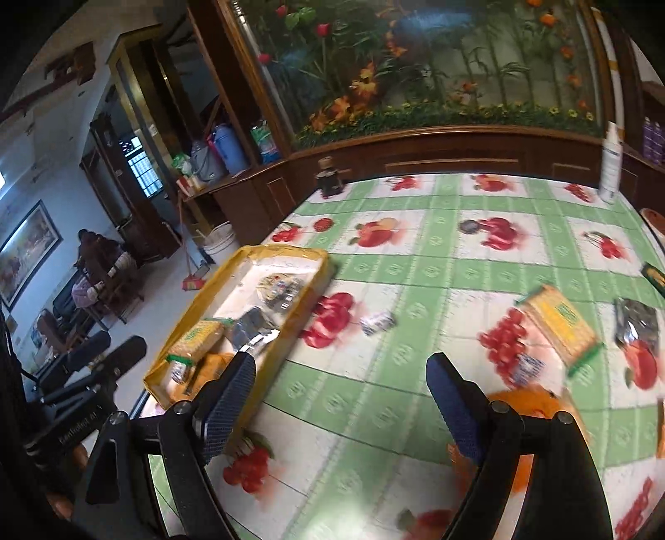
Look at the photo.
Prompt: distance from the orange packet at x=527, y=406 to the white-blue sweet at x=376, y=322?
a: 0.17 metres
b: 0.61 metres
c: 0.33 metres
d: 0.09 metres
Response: a

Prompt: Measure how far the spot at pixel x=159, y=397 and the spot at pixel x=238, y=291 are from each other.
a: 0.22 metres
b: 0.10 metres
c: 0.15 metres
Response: a

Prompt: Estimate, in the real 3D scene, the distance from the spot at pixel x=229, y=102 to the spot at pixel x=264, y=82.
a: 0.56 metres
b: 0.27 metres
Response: b

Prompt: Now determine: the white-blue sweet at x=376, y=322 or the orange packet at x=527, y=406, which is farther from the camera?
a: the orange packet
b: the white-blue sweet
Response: b

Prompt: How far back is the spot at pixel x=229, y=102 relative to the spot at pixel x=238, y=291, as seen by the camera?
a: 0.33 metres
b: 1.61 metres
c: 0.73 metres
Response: c

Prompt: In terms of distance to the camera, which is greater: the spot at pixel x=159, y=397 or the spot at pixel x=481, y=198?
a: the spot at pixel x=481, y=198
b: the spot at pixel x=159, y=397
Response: a

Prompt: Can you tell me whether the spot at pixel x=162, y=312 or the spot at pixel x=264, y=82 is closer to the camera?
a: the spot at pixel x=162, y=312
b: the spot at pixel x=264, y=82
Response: b

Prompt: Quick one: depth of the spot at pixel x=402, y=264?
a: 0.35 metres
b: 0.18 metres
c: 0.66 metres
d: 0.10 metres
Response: a

